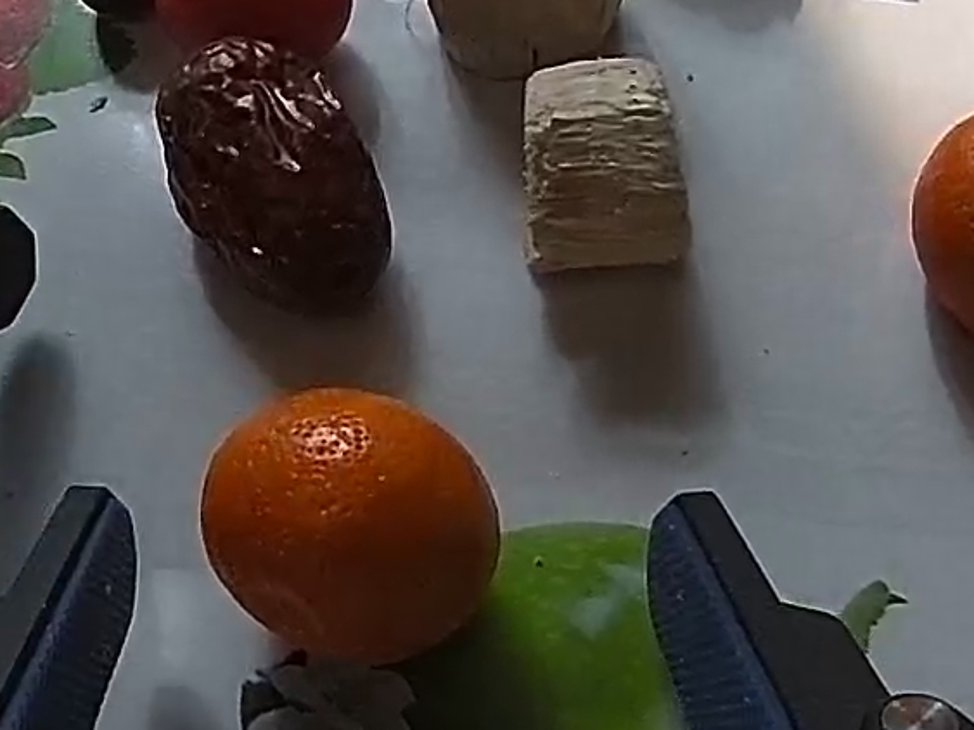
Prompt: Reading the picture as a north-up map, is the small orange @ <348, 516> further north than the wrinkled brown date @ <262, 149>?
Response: No

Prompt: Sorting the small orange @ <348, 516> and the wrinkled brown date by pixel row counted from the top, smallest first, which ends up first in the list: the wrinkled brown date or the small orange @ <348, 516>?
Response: The wrinkled brown date

